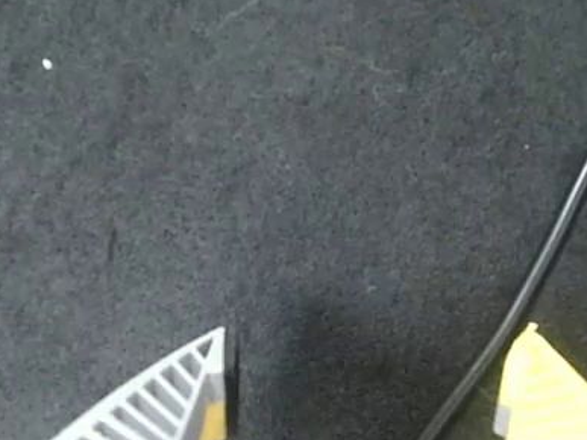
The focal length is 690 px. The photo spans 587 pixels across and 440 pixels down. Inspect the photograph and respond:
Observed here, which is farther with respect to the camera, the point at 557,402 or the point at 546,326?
the point at 546,326

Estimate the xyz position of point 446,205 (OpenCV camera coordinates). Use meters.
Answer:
(0.031, -0.003, 0.140)

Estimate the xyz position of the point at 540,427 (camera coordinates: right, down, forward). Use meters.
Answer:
(0.038, 0.032, 0.107)

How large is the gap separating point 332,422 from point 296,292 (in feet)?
0.09

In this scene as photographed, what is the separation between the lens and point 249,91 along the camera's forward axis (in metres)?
0.14

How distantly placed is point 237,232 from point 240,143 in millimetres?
19

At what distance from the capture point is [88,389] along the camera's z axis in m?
0.14

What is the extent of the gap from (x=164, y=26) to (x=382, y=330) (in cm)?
7.7

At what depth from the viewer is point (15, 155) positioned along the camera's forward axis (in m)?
0.15

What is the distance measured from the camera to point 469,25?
140 millimetres

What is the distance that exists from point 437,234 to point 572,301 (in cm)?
2.9

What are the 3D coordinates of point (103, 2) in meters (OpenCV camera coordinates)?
(-0.040, -0.046, 0.146)

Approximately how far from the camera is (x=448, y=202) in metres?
0.14

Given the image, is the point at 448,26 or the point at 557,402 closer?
the point at 557,402

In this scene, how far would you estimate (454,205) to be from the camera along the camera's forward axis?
0.457ft

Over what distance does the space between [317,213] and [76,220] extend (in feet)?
0.17

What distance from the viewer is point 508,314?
0.453ft

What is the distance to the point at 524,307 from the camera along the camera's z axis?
13.8cm

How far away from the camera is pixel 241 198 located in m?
0.14

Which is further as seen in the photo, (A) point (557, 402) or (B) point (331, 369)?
(B) point (331, 369)

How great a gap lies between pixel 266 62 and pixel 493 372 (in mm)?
77
